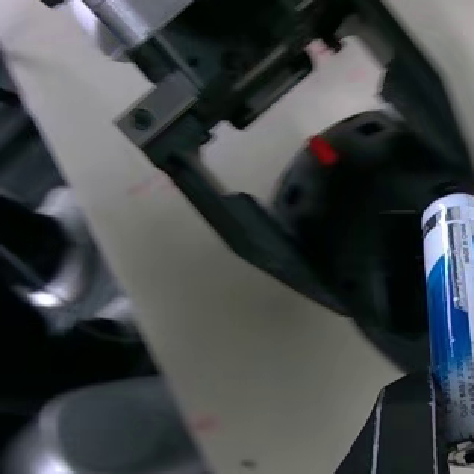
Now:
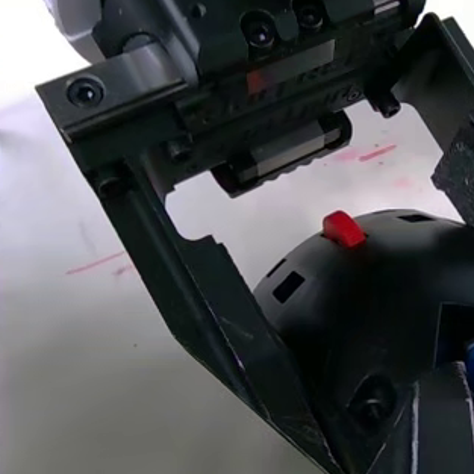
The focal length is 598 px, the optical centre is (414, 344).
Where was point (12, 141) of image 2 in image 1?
[34, 62]
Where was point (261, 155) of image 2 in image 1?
[254, 102]
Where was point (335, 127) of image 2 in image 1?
[301, 67]
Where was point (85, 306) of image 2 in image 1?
[152, 216]
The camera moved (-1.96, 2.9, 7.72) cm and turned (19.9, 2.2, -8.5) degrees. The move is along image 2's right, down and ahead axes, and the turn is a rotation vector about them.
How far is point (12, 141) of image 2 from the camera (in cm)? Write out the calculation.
Same point in image 1: (34, 62)
Lens distortion: too large to triangulate
Depth ≈ 26.3 cm
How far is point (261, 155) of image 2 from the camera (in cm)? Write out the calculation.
Same point in image 1: (254, 102)
Lens distortion: small
Corrected for the turn = (254, 102) rotated by (-19.9, -2.2, 8.5) degrees = (263, 299)
Disparity in y = 299 - 155 = 144 px
Pixels from centre = 299 - 344 = -45 px
Depth = (focal length · move down - pixels from centre · move ahead) / disparity = (598 · 2.9 - (-45) · 7.72) / 144 = (1734.2 - (-347.4)) / 144 = 2081.6 / 144 = 14.5 cm
